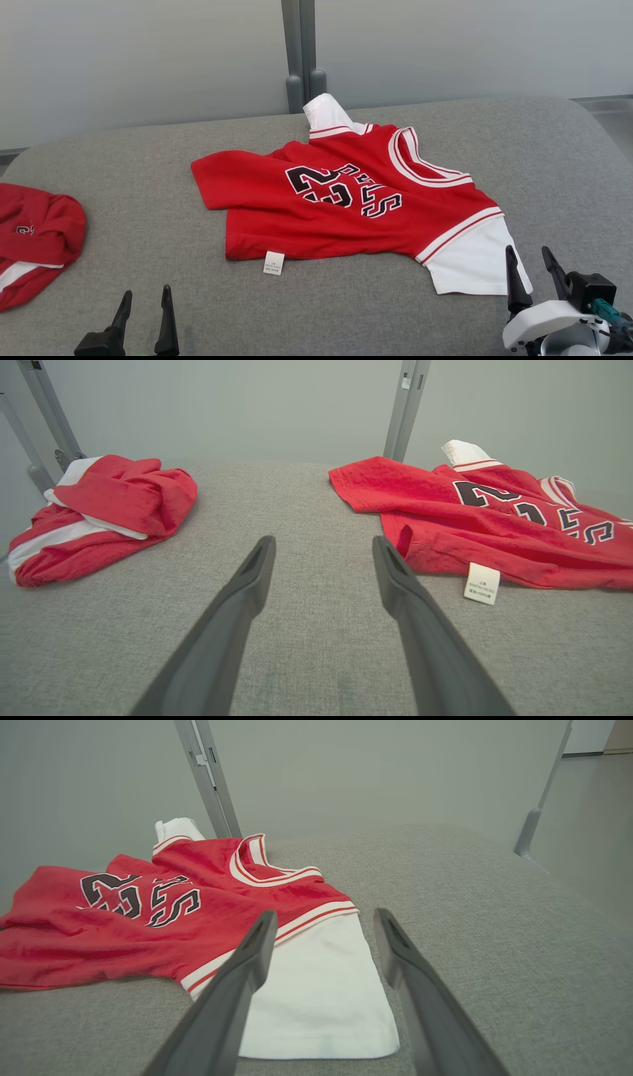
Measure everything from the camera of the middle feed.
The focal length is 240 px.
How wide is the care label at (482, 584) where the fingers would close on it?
0.03 m.

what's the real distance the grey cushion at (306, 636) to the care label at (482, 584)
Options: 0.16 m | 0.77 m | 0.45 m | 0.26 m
0.16 m

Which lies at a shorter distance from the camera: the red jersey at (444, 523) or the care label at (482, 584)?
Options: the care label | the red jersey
the care label

